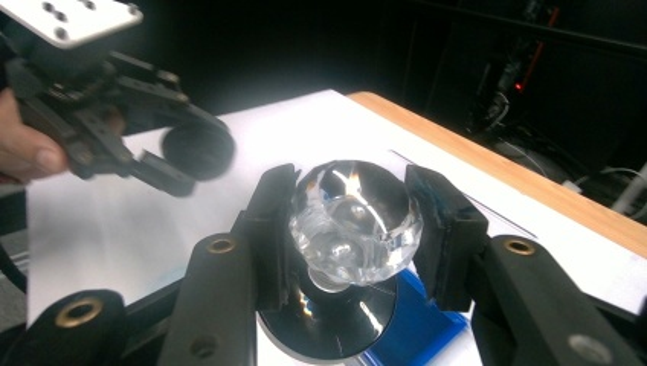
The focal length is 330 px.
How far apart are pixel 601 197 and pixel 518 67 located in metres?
0.769

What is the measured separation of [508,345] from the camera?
0.198 ft

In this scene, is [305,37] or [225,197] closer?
[225,197]

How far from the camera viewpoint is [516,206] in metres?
0.393

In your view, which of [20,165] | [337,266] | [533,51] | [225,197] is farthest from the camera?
[533,51]

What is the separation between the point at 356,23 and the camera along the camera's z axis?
1209 mm

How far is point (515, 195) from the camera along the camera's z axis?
40.9 centimetres

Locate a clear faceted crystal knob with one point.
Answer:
(354, 221)

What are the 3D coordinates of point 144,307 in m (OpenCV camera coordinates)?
(-0.035, 0.024, 0.064)

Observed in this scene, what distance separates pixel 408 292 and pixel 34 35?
0.993ft

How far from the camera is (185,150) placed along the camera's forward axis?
0.248 metres

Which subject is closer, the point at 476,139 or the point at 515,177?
the point at 515,177

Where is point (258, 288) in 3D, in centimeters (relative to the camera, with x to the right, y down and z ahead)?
(-1.6, 2.6, 8.1)

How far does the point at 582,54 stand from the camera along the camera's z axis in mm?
1508

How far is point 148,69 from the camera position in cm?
26.3

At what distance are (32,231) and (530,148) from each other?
6.814 ft

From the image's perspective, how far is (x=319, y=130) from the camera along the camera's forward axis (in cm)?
52.0

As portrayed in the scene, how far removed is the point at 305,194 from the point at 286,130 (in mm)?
432
